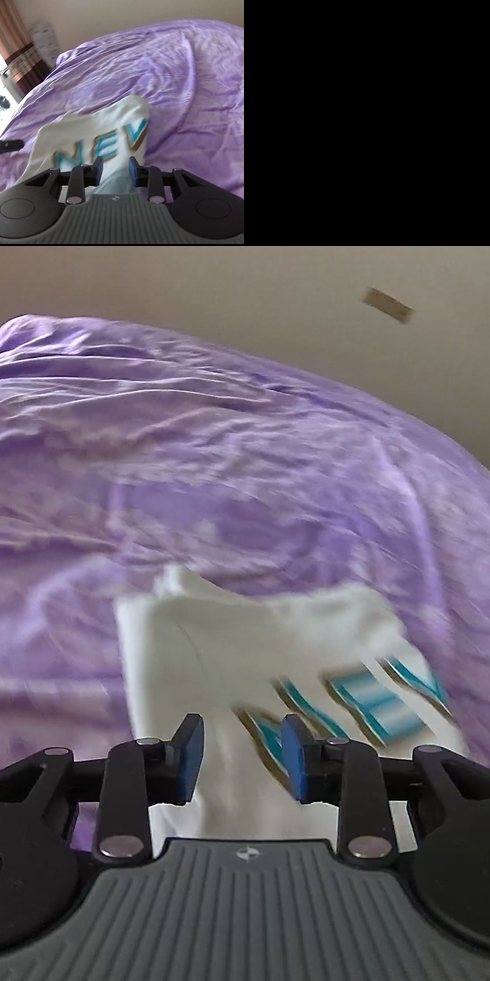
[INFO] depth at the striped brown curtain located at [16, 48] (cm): 114
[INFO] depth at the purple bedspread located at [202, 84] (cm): 33
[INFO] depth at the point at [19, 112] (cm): 48
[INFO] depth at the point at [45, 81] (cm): 60
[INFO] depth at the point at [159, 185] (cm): 7
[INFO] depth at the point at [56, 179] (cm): 7
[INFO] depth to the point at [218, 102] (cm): 28
